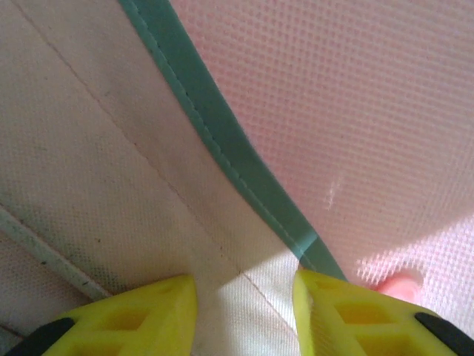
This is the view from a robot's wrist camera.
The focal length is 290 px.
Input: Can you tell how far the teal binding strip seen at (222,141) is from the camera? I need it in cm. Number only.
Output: 8.1
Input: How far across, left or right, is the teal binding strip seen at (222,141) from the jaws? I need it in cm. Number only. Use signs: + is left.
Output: 0.6
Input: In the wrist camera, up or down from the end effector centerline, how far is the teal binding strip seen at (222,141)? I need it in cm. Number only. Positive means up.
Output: 4.5
